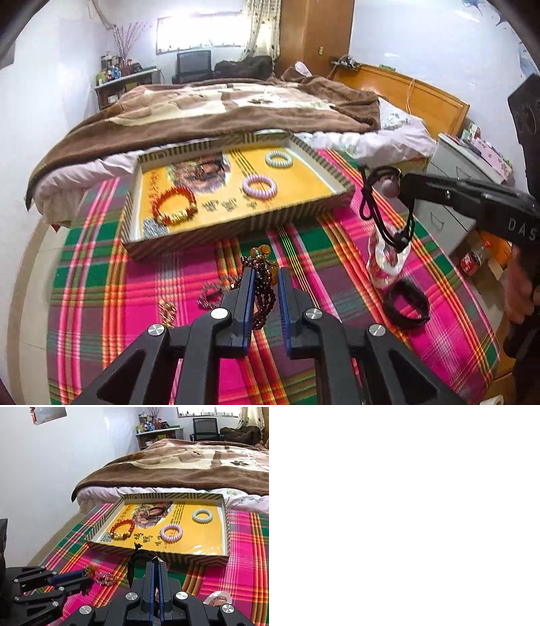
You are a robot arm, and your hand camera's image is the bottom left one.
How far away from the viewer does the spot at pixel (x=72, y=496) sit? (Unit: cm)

Somewhere near 96.6 centimetres.

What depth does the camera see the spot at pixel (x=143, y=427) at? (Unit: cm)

The camera is 234.1 centimetres from the spot at pixel (x=143, y=427).

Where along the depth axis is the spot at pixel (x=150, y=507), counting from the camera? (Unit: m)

It's 0.457 metres away.

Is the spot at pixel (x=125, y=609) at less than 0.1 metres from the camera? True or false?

true

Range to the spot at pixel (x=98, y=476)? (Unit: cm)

It's about 88.3 centimetres away.

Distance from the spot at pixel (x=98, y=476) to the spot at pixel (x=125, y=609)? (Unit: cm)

Estimated: 89.8 centimetres.

